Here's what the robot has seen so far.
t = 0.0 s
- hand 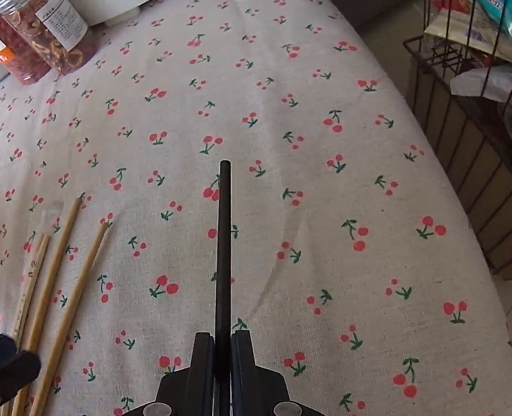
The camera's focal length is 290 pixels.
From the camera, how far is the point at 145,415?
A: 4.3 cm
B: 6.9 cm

B

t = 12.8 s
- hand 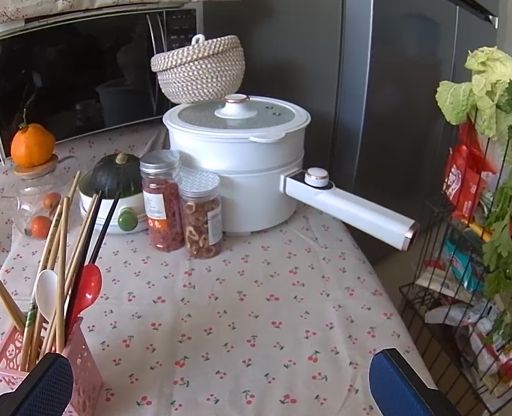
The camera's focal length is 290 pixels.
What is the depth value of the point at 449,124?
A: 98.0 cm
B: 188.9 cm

A

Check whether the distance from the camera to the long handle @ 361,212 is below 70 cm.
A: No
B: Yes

B

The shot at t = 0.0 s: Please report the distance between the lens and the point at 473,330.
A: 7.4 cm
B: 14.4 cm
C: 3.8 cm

B

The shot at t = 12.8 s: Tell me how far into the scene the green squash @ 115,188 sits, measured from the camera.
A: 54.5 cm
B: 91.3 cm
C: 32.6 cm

A

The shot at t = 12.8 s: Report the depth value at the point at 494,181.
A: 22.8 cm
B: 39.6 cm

B

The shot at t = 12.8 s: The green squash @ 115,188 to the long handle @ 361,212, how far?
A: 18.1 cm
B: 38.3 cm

B

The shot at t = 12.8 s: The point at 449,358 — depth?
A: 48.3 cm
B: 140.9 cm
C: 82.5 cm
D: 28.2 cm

A

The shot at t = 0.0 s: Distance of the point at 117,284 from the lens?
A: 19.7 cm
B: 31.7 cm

A

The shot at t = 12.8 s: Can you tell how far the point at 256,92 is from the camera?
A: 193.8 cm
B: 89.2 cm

B

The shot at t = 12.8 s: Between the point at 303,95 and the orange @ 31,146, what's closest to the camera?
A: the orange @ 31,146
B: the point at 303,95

A

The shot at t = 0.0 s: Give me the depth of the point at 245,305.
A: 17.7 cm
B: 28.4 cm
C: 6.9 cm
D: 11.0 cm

A

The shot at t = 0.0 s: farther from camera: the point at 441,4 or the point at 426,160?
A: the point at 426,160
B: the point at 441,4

B

